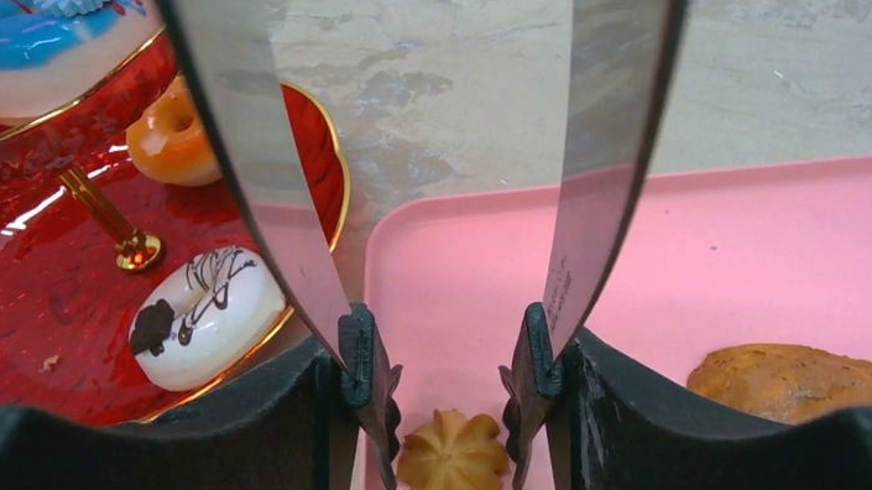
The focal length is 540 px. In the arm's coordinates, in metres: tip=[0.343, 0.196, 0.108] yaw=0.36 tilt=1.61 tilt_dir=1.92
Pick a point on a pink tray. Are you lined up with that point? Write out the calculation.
Pink tray: at (809, 254)
Where the gripper would land, going straight down: (475, 438)
Error right in the picture ≈ 0.167 m
Error up in the picture ≈ 0.086 m
Picture right, in the arm's axes = (cos(yaw), sin(yaw)) = (cos(0.36), sin(0.36)) = (0.936, 0.352)
Picture up, in the arm's axes = (-sin(yaw), cos(yaw)) = (-0.352, 0.936)
Move = error right · picture right + error up · picture up = 0.167 · (0.936, 0.352) + 0.086 · (-0.352, 0.936) = (0.126, 0.139) m
New position = tip + move = (0.343, 0.196) + (0.126, 0.139) = (0.469, 0.335) m
Length of the move = √(0.126² + 0.139²) = 0.188 m
Lined up (within 0.02 m)? 0.188 ≥ 0.02, so no
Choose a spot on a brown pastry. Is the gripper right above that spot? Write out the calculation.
Brown pastry: at (453, 464)
Where the gripper would land, going straight down: (475, 438)
Error right in the picture ≈ -0.009 m
Error up in the picture ≈ -0.010 m
Picture right, in the arm's axes = (cos(yaw), sin(yaw)) = (cos(0.36), sin(0.36)) = (0.936, 0.352)
Picture up, in the arm's axes = (-sin(yaw), cos(yaw)) = (-0.352, 0.936)
Move = error right · picture right + error up · picture up = -0.009 · (0.936, 0.352) + (-0.010) · (-0.352, 0.936) = (-0.005, -0.013) m
New position = tip + move = (0.343, 0.196) + (-0.005, -0.013) = (0.338, 0.183) m
Length of the move = √((-0.005)² + (-0.013)²) = 0.014 m
Lined up (within 0.02 m)? 0.014 < 0.02, so yes
